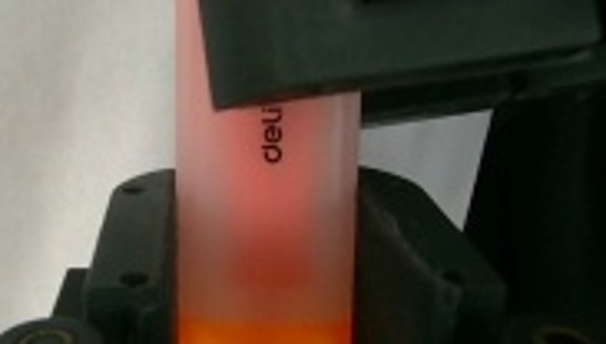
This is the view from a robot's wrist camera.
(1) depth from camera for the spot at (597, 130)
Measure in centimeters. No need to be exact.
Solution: 22 cm
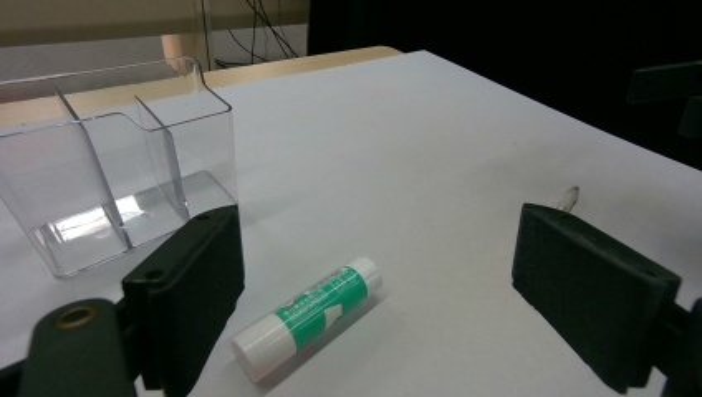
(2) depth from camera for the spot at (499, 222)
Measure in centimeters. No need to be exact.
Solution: 32 cm
